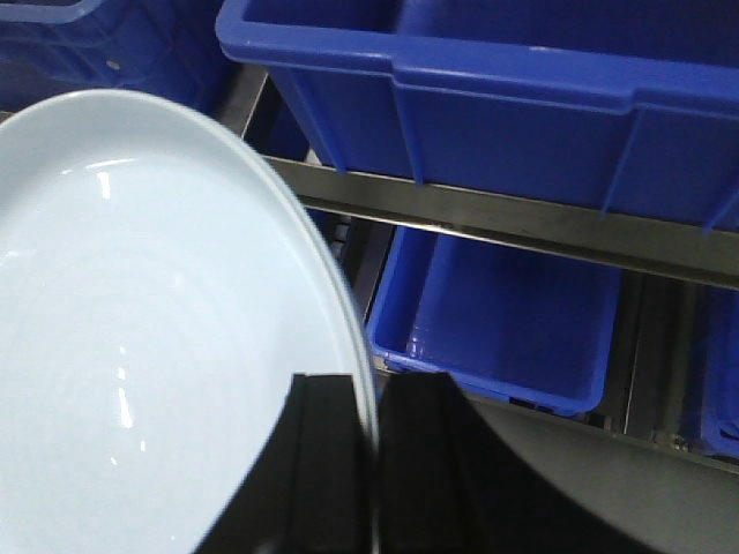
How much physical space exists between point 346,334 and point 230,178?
60 mm

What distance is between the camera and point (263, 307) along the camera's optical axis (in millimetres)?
149

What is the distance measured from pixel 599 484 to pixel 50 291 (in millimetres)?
1205

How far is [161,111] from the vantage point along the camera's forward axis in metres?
0.152

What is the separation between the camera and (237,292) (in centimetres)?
15.2

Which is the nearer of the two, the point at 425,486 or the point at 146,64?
the point at 425,486

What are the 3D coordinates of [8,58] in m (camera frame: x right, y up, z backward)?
(-0.296, 0.165, -0.471)

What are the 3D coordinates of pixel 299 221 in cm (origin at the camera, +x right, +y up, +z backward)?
(-1.7, 0.9, -13.4)

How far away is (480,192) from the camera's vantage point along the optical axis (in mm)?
445

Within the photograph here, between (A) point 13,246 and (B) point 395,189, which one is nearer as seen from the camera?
(A) point 13,246

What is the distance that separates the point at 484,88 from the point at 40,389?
24.3 cm

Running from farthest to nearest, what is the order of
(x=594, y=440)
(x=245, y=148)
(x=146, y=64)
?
(x=594, y=440)
(x=146, y=64)
(x=245, y=148)

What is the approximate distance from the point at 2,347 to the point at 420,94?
9.51 inches

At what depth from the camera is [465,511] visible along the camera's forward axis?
0.246ft

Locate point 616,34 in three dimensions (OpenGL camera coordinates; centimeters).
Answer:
(21.5, 19.7, -50.2)

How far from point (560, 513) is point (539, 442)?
118.6 cm

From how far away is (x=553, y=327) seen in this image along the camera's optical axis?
961mm

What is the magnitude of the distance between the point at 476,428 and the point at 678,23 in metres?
0.523

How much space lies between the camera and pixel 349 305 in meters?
0.118

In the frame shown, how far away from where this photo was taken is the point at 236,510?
78 millimetres

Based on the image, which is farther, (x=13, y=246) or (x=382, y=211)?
(x=382, y=211)

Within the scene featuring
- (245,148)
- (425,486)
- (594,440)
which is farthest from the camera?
(594,440)

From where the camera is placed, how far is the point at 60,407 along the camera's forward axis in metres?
0.165
